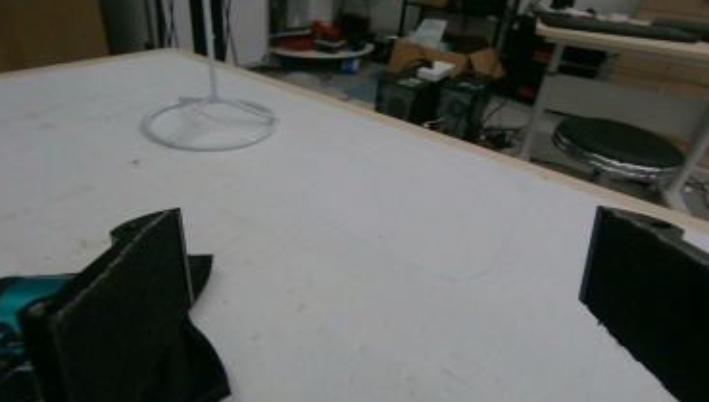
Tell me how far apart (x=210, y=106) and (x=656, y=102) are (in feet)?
5.953

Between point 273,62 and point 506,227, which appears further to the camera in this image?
point 273,62

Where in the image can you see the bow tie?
(183, 354)

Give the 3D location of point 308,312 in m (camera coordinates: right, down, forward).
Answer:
(-0.026, 0.064, 0.237)

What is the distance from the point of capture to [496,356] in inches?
8.84

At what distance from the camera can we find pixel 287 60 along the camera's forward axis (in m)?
3.136

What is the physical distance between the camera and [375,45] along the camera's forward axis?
10.517ft

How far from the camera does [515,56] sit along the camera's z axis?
263.5 cm

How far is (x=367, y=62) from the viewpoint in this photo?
128.75 inches

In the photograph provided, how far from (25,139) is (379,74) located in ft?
9.396

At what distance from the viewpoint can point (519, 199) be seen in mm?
372

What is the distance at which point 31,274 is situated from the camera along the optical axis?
9.27 inches

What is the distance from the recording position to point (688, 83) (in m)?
1.946

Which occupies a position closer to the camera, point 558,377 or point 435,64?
point 558,377

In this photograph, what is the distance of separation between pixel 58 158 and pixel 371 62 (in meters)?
3.125

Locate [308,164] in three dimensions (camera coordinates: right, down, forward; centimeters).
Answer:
(-4.3, -3.4, 38.8)

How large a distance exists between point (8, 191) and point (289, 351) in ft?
0.847

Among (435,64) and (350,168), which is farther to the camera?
(435,64)
